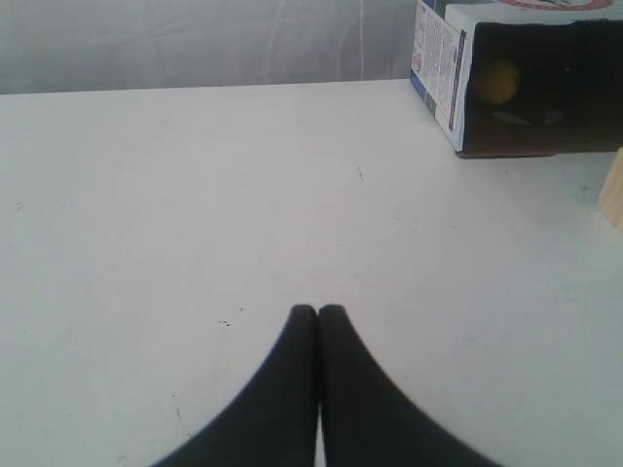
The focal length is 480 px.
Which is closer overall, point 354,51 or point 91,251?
point 91,251

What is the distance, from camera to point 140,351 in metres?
0.31

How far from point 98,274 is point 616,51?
507mm

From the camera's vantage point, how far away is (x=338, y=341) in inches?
3.75

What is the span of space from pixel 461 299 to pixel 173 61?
0.59 meters

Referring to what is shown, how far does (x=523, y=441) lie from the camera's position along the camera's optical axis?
25.5 cm

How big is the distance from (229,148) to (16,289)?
0.840ft

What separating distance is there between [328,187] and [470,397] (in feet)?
0.79

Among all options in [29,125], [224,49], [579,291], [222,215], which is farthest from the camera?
[224,49]

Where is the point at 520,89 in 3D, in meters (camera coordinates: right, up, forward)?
(0.214, 0.124, 0.493)

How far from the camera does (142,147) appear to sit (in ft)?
1.77

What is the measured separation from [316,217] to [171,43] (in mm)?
454

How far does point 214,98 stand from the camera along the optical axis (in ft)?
2.20

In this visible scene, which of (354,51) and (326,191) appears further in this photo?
(354,51)

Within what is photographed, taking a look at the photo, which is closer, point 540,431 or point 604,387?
point 540,431

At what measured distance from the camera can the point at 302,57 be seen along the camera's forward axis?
2.455 ft

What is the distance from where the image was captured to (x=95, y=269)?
373mm

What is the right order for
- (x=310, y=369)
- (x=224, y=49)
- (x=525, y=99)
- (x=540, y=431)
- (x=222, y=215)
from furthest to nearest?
(x=224, y=49)
(x=525, y=99)
(x=222, y=215)
(x=540, y=431)
(x=310, y=369)

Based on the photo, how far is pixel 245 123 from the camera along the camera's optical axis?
59.7 cm

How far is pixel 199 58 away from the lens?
743mm

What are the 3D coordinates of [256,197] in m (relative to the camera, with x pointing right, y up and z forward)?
(-0.051, 0.013, 0.451)

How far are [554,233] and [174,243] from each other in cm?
31.4

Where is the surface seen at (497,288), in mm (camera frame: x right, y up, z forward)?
(136, -55, 348)
